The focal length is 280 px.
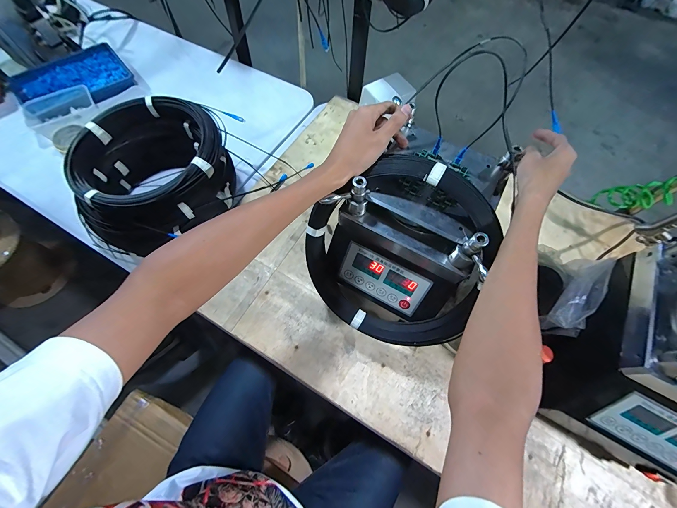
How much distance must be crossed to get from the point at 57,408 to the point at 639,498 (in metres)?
0.845

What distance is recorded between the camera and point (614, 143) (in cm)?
194.8

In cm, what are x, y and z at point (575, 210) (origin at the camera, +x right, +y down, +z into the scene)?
(62.1, -11.4, 74.5)

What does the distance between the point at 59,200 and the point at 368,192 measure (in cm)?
86.3

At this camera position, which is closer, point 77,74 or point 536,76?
point 77,74

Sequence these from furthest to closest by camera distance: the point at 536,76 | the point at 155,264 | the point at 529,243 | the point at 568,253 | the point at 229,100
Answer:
the point at 536,76 > the point at 229,100 > the point at 568,253 > the point at 529,243 > the point at 155,264

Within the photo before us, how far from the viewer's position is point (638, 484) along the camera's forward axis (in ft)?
1.651

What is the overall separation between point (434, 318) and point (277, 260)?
36.9cm

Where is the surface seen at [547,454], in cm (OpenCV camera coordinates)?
(38.2, 36.7, 52.0)

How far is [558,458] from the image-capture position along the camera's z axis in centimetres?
51.8

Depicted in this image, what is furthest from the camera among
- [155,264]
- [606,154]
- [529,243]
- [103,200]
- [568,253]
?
[606,154]

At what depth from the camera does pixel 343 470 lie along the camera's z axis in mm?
590

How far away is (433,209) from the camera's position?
41.4 cm

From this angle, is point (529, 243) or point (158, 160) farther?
point (158, 160)

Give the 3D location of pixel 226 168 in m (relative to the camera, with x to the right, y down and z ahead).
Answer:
(-0.252, -0.192, 0.644)

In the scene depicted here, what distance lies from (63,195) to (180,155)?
1.082 ft

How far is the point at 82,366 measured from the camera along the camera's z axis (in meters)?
0.214

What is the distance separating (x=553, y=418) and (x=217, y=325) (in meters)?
0.680

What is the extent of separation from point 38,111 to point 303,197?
104.6 cm

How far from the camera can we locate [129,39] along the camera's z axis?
1.101 meters

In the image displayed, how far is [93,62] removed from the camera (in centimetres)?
98.3

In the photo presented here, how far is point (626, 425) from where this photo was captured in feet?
1.393

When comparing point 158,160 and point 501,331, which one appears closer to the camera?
point 501,331
